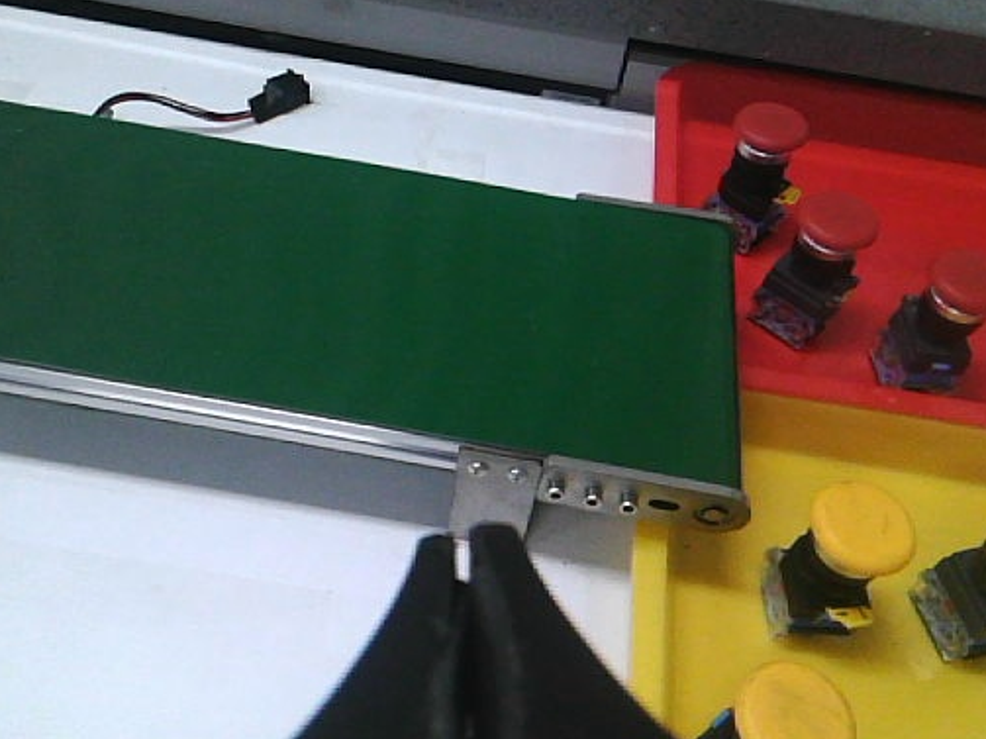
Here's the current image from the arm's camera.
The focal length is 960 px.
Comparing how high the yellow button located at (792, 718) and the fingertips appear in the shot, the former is lower.
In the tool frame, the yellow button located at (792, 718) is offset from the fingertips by 10.2 centimetres to the right, 14.9 centimetres down and 14.9 centimetres forward.
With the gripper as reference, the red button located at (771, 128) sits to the right.
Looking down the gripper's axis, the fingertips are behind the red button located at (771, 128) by 40.7 centimetres.
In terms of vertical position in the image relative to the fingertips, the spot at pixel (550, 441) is further up.
